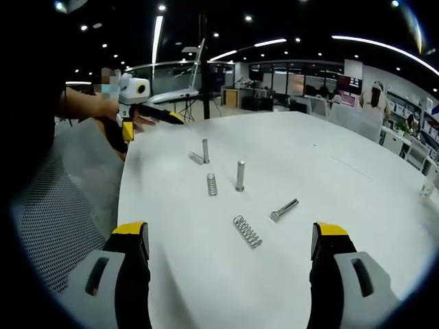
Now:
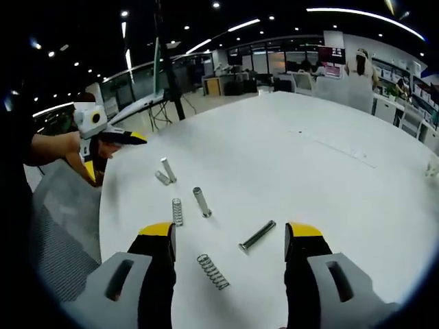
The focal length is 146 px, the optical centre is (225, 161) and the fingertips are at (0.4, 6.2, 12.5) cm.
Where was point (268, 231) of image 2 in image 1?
[292, 207]
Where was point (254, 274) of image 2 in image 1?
[282, 238]
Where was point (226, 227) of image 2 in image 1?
[257, 199]
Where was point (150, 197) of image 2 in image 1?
[183, 171]
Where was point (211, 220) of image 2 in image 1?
[243, 193]
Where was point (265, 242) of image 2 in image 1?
[290, 216]
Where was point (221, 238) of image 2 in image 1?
[253, 207]
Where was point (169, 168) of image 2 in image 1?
[206, 148]
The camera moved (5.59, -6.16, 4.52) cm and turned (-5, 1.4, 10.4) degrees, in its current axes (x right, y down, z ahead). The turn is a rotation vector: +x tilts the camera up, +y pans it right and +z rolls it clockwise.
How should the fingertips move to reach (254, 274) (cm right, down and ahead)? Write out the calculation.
In image 1: (282, 238)
Lens distortion: too large to triangulate
Depth ≈ 13.3 cm
Right of the camera ≈ 3.5 cm
Down from the camera ≈ 13.5 cm
Offset = (right, down, depth) − fingertips = (3.5, 13.5, 13.3) − (0.4, 6.2, 12.5) = (3.1, 7.3, 0.8) cm
Between the fingers? no
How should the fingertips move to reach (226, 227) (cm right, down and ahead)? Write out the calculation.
In image 1: (257, 199)
Lens distortion: too large to triangulate
Depth ≈ 19.7 cm
Right of the camera ≈ 0.2 cm
Down from the camera ≈ 9.6 cm
Offset = (right, down, depth) − fingertips = (0.2, 9.6, 19.7) − (0.4, 6.2, 12.5) = (-0.2, 3.4, 7.2) cm
Between the fingers? no
